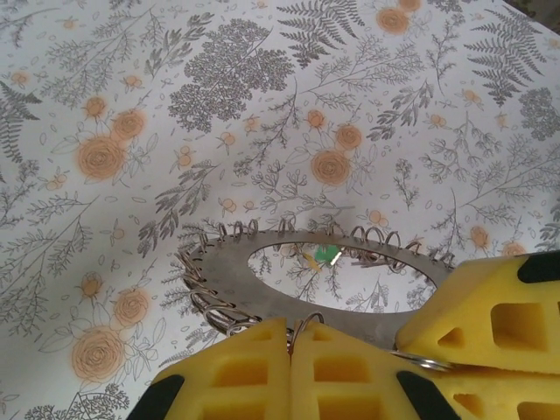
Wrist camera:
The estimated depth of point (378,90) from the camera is 0.378 meters.
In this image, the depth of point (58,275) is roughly 0.284 meters.
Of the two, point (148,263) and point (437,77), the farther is point (437,77).
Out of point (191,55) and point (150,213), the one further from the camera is point (191,55).
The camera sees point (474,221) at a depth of 0.341 meters.
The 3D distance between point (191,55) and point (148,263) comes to 0.225 meters.
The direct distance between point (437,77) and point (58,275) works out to 0.437 meters.
